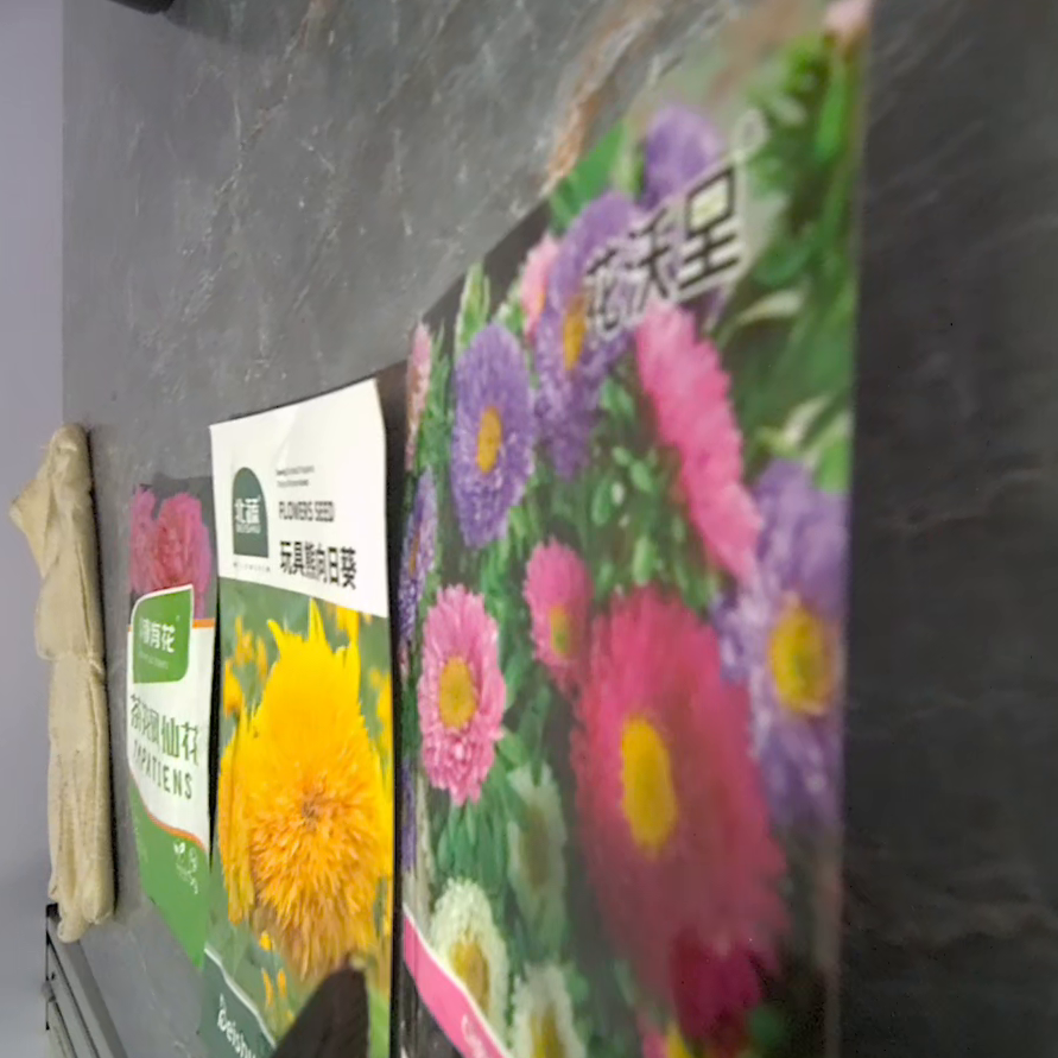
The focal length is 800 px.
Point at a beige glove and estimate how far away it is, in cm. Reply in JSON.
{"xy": [55, 502], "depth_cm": 45.6}
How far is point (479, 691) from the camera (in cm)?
12.5
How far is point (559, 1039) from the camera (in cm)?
10.4
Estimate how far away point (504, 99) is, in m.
0.13
